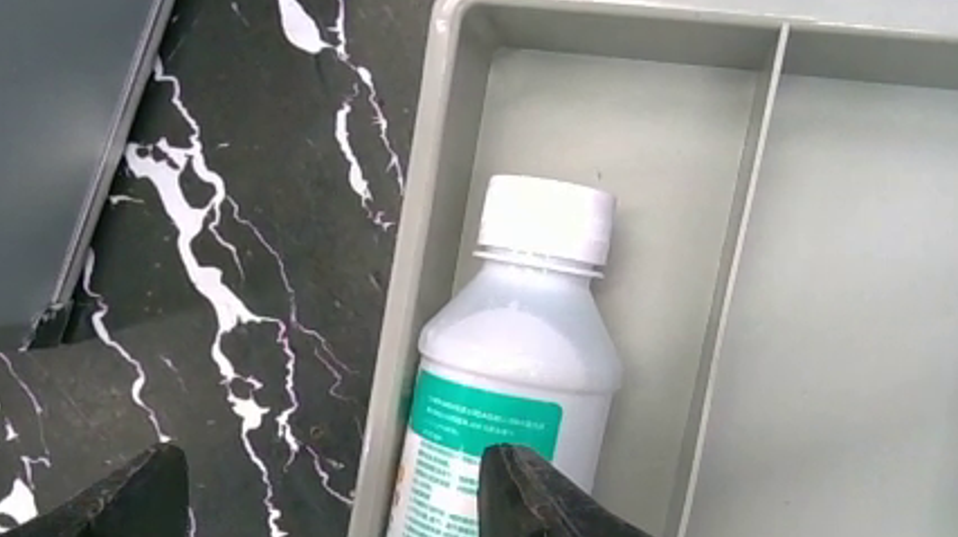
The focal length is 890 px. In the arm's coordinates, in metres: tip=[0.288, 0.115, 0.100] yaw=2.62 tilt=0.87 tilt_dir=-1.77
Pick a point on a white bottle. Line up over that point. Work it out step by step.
White bottle: pixel (502, 403)
Spot straight below the gripper: (412, 424)
Error right in the image ≈ 0.021 m
Error up in the image ≈ 0.006 m
Image right, in the arm's axes = (cos(yaw), sin(yaw)) = (cos(2.62), sin(2.62)) = (-0.867, 0.498)
Image up, in the arm's axes = (-sin(yaw), cos(yaw)) = (-0.498, -0.867)
Move = error right · image right + error up · image up = 0.021 · (-0.867, 0.498) + 0.006 · (-0.498, -0.867) = (-0.021, 0.005) m
New position = tip + move = (0.288, 0.115) + (-0.021, 0.005) = (0.267, 0.120) m
Length of the move = √((-0.021)² + 0.005²) = 0.022 m
Already lined up (within 0.02 m)? 0.022 ≥ 0.02, so no
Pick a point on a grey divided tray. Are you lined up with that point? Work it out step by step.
Grey divided tray: pixel (450, 151)
Spot straight below the gripper: (412, 424)
Error right in the image ≈ 0.004 m
Error up in the image ≈ 0.061 m
Image right, in the arm's axes = (cos(yaw), sin(yaw)) = (cos(2.62), sin(2.62)) = (-0.867, 0.498)
Image up, in the arm's axes = (-sin(yaw), cos(yaw)) = (-0.498, -0.867)
Move = error right · image right + error up · image up = 0.004 · (-0.867, 0.498) + 0.061 · (-0.498, -0.867) = (-0.034, -0.051) m
New position = tip + move = (0.288, 0.115) + (-0.034, -0.051) = (0.254, 0.064) m
Length of the move = √((-0.034)² + (-0.051)²) = 0.061 m
Lined up (within 0.02 m)? 0.061 ≥ 0.02, so no
